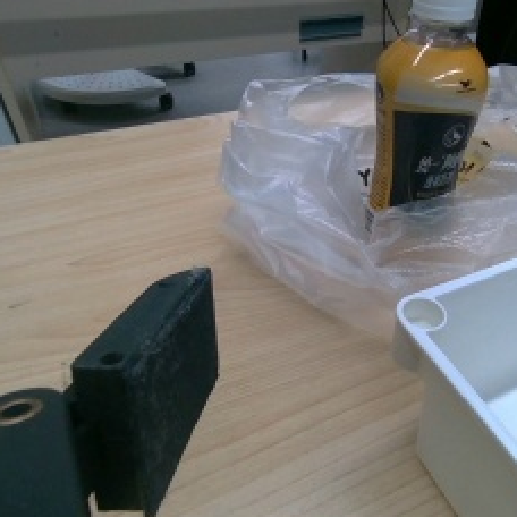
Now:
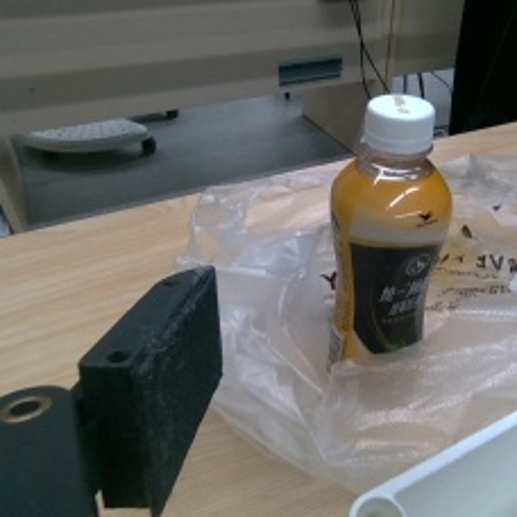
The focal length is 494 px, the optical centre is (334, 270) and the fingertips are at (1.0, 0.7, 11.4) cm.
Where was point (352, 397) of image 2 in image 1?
[395, 232]
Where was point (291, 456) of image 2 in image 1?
[341, 274]
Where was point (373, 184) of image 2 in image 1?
[419, 53]
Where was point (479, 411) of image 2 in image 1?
[511, 242]
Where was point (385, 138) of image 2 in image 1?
[431, 5]
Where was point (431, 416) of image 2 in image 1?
[467, 242]
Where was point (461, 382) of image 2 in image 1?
[495, 218]
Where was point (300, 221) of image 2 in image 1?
[337, 122]
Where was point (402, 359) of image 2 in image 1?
[440, 203]
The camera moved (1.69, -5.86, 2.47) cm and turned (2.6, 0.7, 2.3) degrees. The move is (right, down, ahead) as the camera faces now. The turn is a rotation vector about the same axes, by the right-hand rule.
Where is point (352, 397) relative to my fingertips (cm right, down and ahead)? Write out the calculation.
In image 1: (395, 232)
Lens distortion: small
Corrected for the turn = (395, 232) rotated by (-2.6, -0.7, -2.3) degrees = (388, 252)
Disparity in y = 252 - 397 = -145 px
Pixels from centre = 252 - 270 = -18 px
Depth = (focal length · move down - pixels from centre · move ahead) / disparity = (494 · (-5.86) - (-18) · 2.47) / (-145) = (-2894.84 - (-44.46)) / (-145) = -2850.38 / (-145) = 19.7 cm
Right of the camera = (x - centre x) · depth / focal length = (352 - 334) · 19.7 / 494 = 0.7 cm
Down from the camera = (y - centre y) · depth / focal length = (397 - 270) · 19.7 / 494 = 5.1 cm
Offset = (right, down, depth) - fingertips = (0.7, 5.1, 19.7) - (1.0, 0.7, 11.4) = (-0.3, 4.4, 8.3) cm
If I closed now, would that point be between the fingertips? no
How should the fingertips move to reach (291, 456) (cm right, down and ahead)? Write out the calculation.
In image 1: (341, 274)
Lens distortion: small
Corrected for the turn = (341, 274) rotated by (-2.6, -0.7, -2.3) degrees = (336, 296)
Disparity in y = 296 - 456 = -160 px
Pixels from centre = 296 - 270 = 26 px
Depth = (focal length · move down - pixels from centre · move ahead) / disparity = (494 · (-5.86) - 26 · 2.47) / (-160) = (-2894.84 - 64.22) / (-160) = -2959.06 / (-160) = 18.5 cm
Right of the camera = (x - centre x) · depth / focal length = (291 - 334) · 18.5 / 494 = -1.6 cm
Down from the camera = (y - centre y) · depth / focal length = (456 - 270) · 18.5 / 494 = 7.0 cm
Offset = (right, down, depth) - fingertips = (-1.6, 7.0, 18.5) - (1.0, 0.7, 11.4) = (-2.6, 6.3, 7.1) cm
If I closed now, would that point be between the fingertips? no
